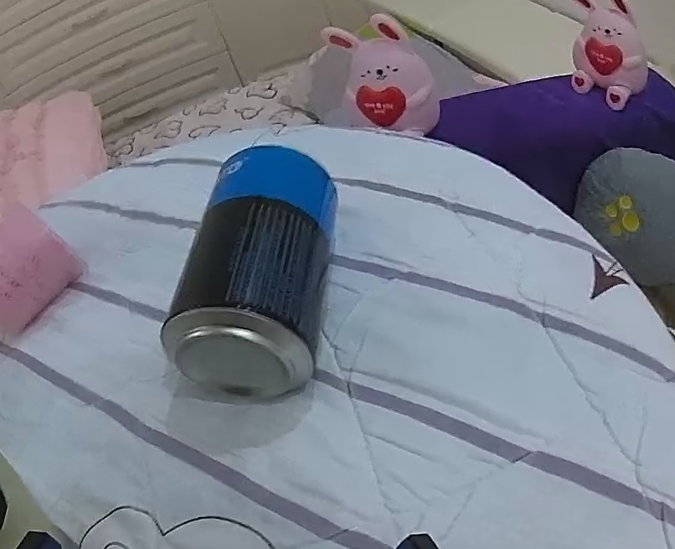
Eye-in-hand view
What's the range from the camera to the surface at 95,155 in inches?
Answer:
41.7 inches.
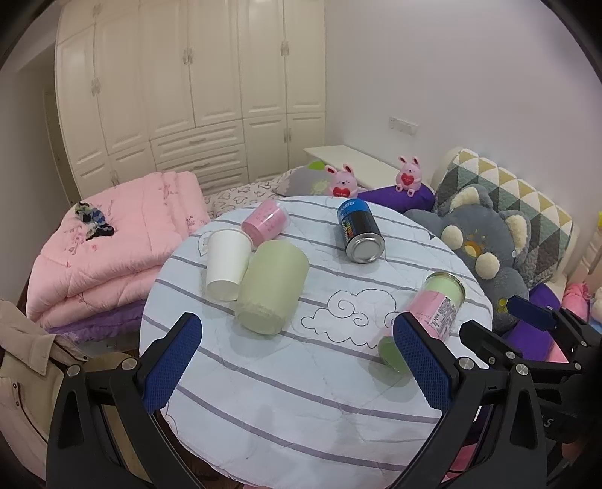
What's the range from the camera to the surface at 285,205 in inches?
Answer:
20.3 inches.
